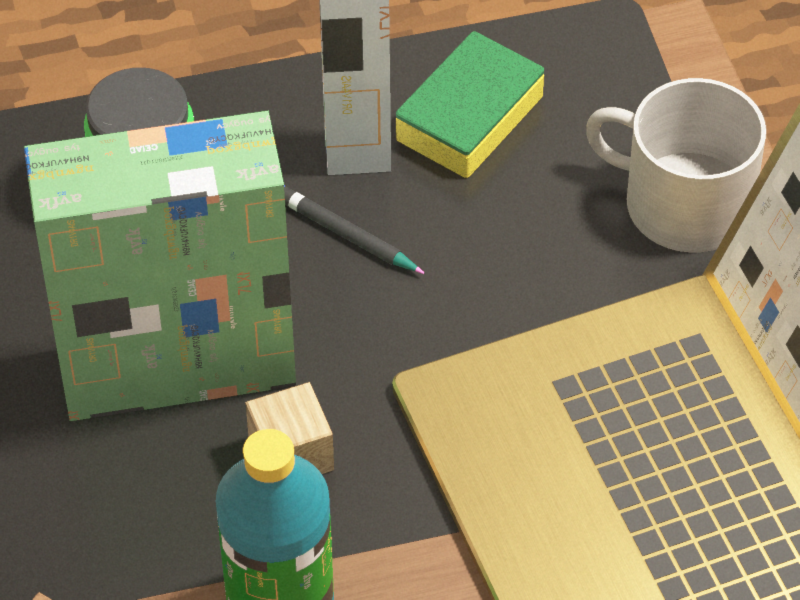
range offset the sponge seen at 469,104 behind the bottle seen at 274,524: 0.34 m
d(the sponge seen at 469,104, the spot at 310,458): 0.32 m
the box seen at 165,263 z distance from camera: 1.76 m
